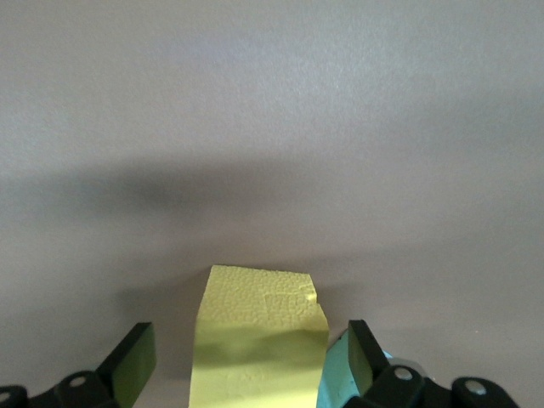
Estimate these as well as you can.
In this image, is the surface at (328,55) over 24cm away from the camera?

no

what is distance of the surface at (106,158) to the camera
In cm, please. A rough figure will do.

I'd say 17cm.

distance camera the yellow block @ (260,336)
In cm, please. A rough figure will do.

It's 14cm away.

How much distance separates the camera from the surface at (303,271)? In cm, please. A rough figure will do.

Around 19cm.

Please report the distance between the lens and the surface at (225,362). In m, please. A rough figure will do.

Depth: 0.14m.

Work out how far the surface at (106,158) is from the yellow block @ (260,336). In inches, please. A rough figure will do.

Estimated: 5in.

